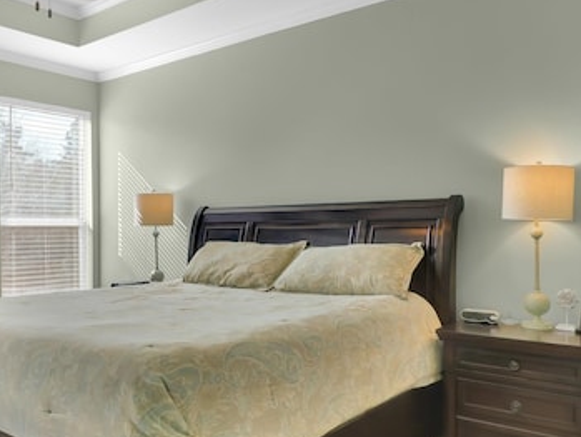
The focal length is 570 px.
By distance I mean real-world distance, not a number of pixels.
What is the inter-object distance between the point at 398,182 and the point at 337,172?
18.7 inches

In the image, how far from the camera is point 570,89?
10.1 ft

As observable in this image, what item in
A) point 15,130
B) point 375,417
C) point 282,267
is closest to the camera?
point 375,417

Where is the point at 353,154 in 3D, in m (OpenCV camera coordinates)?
(0.42, -0.42, 3.90)

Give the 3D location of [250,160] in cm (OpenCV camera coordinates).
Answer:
(-31, -44, 448)

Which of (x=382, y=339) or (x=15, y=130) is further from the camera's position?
(x=15, y=130)

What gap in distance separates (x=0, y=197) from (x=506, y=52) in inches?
162

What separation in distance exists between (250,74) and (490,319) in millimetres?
2554

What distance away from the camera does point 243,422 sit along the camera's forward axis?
1.77 m

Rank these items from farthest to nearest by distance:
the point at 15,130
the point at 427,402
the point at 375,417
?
the point at 15,130
the point at 427,402
the point at 375,417

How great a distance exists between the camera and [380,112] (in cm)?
377

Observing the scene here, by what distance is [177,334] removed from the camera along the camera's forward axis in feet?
6.74

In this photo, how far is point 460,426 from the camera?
283 centimetres

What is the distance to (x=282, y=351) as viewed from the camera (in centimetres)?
204

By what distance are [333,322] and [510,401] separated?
972 millimetres

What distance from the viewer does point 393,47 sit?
12.2ft

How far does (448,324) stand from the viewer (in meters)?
3.15

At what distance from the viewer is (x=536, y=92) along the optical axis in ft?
10.4

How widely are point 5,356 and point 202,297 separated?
127cm

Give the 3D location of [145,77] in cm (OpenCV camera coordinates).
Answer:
(-132, -128, 525)

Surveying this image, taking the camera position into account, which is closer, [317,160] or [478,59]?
[478,59]

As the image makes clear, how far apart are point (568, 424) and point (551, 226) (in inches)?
41.1

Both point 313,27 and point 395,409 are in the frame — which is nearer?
point 395,409
